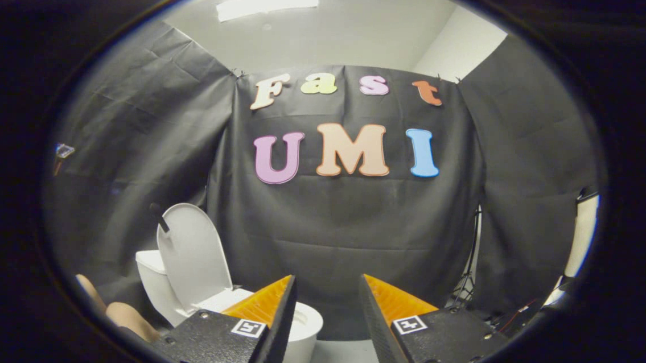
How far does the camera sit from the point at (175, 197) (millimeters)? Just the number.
628
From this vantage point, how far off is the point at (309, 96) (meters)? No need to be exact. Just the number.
0.94
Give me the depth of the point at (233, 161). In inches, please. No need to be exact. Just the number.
35
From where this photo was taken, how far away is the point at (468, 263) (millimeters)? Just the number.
646
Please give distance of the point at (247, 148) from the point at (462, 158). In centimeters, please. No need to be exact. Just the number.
113
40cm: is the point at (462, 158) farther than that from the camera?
yes
